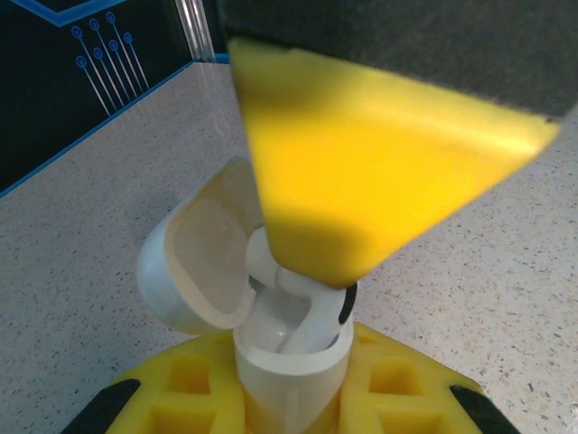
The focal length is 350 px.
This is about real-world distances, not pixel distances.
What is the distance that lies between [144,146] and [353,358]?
20.42 inches

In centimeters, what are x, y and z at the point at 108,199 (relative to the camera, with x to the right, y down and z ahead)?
(-22.2, -2.1, 43.1)

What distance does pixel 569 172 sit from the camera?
0.370 metres

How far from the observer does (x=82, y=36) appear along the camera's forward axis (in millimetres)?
558

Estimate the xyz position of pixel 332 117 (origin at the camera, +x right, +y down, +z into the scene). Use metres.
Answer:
(0.005, -0.010, 0.036)

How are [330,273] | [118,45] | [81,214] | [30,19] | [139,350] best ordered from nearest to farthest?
[330,273], [139,350], [81,214], [30,19], [118,45]

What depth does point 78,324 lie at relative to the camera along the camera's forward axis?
1.001 feet

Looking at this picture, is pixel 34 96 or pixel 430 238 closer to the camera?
pixel 430 238

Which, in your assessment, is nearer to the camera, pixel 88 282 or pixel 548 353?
pixel 548 353

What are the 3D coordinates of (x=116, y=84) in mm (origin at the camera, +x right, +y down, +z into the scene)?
(-313, -238, 630)

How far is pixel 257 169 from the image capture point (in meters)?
0.044

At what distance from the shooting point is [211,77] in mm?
677

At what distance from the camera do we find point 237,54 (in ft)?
0.112

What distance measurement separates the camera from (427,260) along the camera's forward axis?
31.1 centimetres

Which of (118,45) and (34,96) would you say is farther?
(118,45)

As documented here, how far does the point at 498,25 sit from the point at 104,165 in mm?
539

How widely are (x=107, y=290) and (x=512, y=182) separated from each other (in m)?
0.424

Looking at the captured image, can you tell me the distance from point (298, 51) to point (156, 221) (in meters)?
0.387

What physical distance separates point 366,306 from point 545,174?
0.259 metres

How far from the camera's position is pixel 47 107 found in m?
0.531

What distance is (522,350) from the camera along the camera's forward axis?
24.6cm

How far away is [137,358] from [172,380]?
247 mm

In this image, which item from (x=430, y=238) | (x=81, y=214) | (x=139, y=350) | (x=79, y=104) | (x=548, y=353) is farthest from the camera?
(x=79, y=104)
